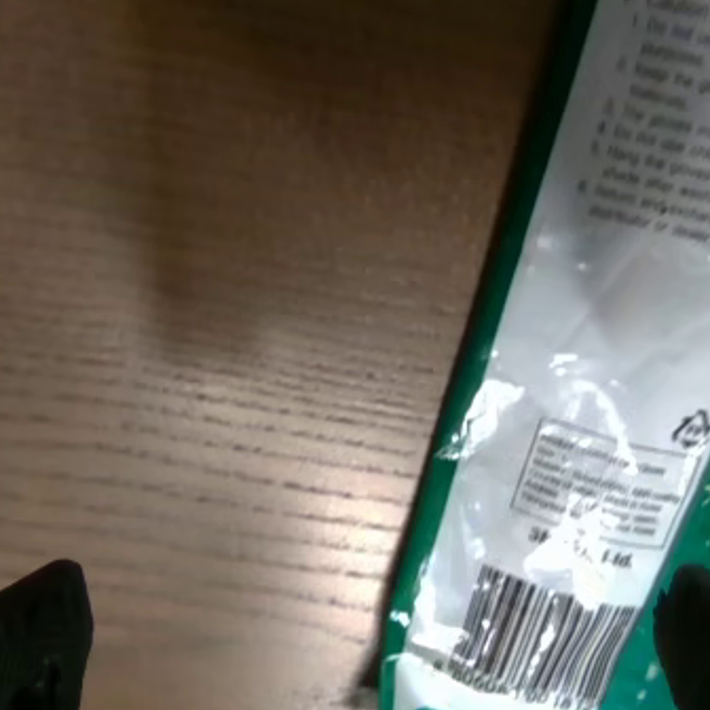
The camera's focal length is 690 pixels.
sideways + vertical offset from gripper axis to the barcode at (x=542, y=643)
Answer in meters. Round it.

right: 0.04m, down: 0.05m

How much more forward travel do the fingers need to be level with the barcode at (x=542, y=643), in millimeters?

38mm

